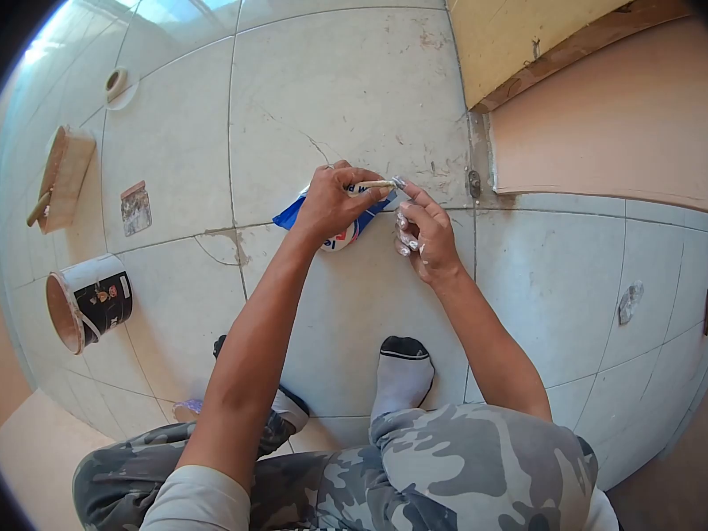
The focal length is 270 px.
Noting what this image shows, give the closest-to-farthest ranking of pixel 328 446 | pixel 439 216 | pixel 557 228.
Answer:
pixel 439 216 → pixel 557 228 → pixel 328 446

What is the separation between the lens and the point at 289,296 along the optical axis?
0.327 m

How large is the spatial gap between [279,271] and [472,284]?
0.811 feet

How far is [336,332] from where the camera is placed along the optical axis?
467 mm

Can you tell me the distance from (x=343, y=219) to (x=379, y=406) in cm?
33.2

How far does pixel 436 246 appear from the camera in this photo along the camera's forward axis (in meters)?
0.329

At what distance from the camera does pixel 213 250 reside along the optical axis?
0.447 meters

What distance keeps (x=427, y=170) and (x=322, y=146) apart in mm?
169

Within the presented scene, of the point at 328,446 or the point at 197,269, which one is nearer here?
the point at 197,269

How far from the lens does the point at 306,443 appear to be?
0.535 m

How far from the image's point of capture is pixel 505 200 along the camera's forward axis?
40.3 centimetres

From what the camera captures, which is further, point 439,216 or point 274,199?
point 274,199

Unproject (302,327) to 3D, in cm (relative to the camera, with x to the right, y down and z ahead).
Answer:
(-9.3, 10.9, 47.1)

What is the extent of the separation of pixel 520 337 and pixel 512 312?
0.064 m

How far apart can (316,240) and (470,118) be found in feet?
1.044

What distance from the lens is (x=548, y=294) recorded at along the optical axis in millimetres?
430

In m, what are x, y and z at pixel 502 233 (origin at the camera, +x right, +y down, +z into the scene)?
(0.251, -0.057, 0.415)

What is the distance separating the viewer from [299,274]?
34.0 centimetres

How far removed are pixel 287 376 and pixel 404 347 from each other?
0.239 meters

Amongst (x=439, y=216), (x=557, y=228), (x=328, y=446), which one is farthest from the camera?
(x=328, y=446)

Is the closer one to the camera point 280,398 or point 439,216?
point 439,216

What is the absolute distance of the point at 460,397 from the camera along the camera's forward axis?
19.16 inches

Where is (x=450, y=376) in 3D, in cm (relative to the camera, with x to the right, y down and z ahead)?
(18.5, 21.3, 47.4)
